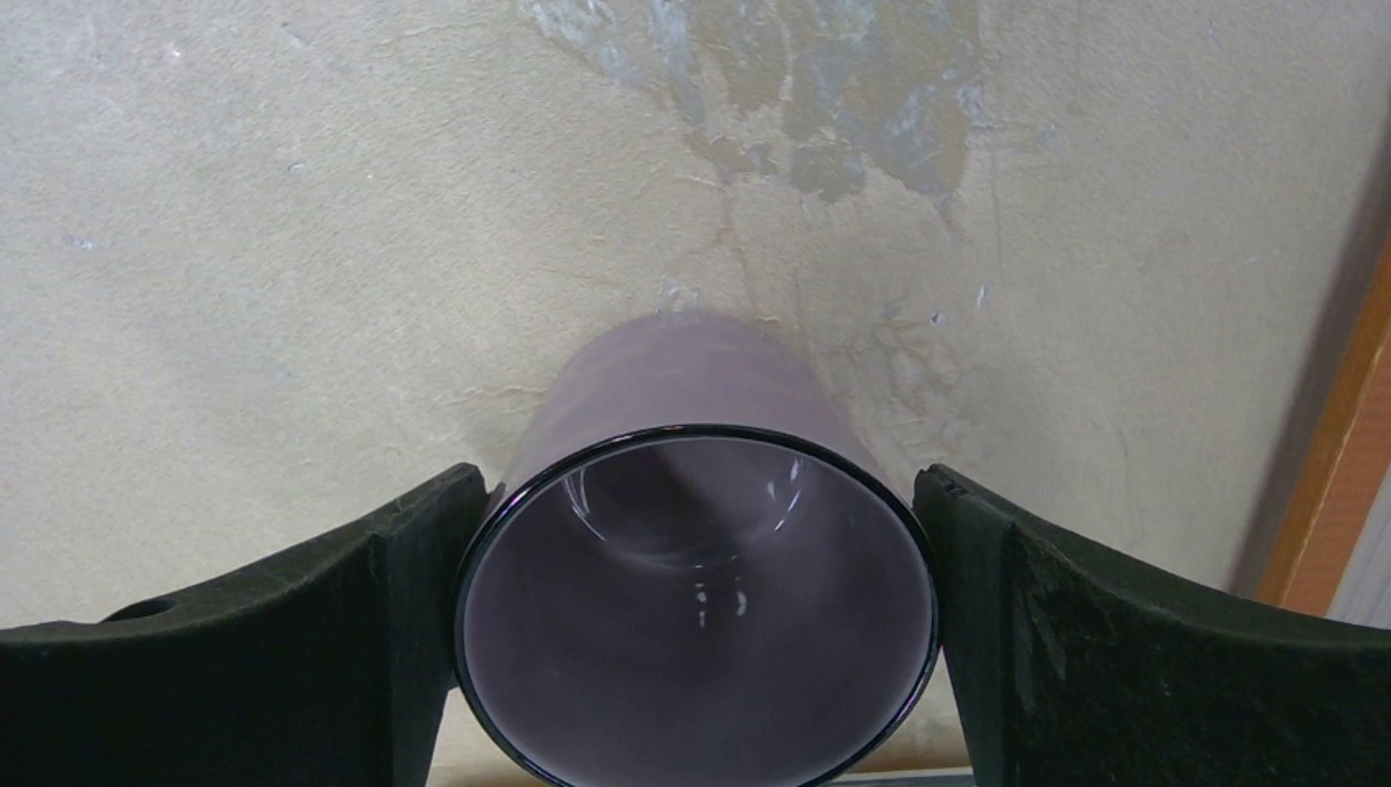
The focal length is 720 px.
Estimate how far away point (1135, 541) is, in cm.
23.4
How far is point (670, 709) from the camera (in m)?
0.156
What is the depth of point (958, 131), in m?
0.181
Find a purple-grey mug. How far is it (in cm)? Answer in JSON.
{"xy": [697, 614], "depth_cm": 18.0}
